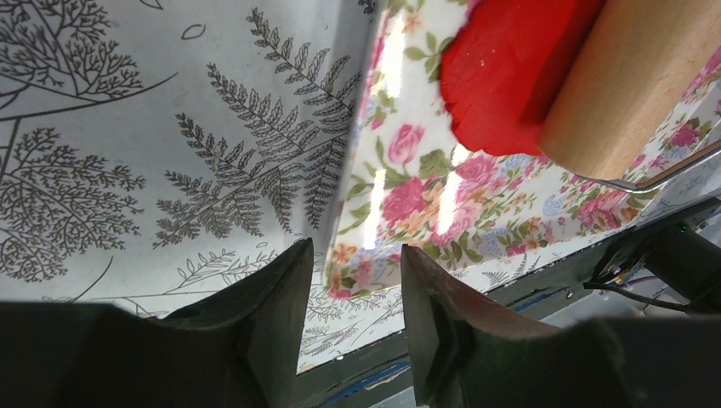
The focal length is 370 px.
> Looking at this photo, which side of the red dough holds the wooden roller, left or right?
(A) left
(B) right
(B) right
> If the wooden roller were dragged vertically to the bottom of the photo, would the bottom-left quarter contain it?
(A) no
(B) yes
(A) no
> During a right-to-left gripper sweep in the camera's view, is the red dough reached before or after the gripper's present spot?
(A) before
(B) after
(A) before
